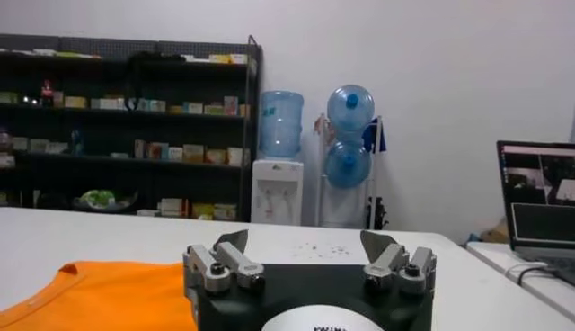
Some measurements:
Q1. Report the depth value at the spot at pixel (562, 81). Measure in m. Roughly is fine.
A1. 1.92 metres

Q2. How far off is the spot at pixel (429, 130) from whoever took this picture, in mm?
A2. 2002 millimetres

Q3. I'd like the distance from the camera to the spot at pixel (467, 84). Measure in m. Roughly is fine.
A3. 1.96 metres

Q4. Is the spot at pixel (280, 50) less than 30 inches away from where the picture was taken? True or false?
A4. False

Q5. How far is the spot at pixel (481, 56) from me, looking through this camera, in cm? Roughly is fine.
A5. 193 centimetres

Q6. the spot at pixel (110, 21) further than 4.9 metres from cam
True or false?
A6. False

